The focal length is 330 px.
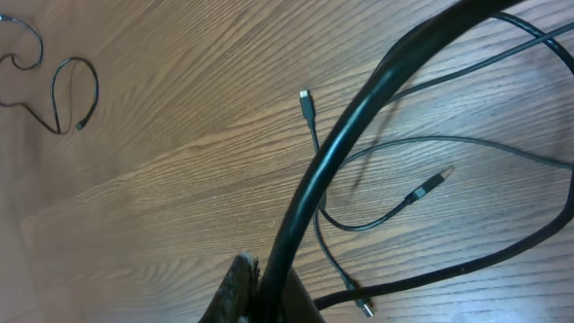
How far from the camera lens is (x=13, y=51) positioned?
2.351 feet

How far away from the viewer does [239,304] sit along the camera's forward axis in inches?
2.67

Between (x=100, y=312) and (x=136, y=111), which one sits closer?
(x=136, y=111)

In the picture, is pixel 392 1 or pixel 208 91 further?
pixel 208 91

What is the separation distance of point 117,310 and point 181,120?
0.425 m

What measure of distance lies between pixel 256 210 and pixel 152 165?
0.204m

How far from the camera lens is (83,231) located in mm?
660

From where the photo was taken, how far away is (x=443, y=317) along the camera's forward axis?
32.9 centimetres

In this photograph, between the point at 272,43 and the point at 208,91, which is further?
the point at 208,91

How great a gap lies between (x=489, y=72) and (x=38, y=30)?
795mm

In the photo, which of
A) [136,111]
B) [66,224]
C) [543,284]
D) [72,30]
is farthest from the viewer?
[66,224]

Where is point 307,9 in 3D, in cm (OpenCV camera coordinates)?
(2.1, -16.1, 35.1)

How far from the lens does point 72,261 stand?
0.705 meters

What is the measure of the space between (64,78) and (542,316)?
782mm

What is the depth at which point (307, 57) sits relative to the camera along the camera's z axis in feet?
1.178

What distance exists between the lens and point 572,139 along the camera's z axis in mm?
262

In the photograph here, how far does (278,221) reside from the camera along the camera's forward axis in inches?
16.13

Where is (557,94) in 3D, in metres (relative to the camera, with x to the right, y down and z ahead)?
(0.206, -0.052, 0.262)

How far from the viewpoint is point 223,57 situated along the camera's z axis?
0.416m

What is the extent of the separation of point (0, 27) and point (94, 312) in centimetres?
62.4

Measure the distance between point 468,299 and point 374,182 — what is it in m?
0.134

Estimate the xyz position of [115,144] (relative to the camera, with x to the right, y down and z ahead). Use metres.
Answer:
(-0.298, -0.029, 0.562)

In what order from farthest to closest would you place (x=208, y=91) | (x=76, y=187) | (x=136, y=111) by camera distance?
(x=76, y=187)
(x=136, y=111)
(x=208, y=91)
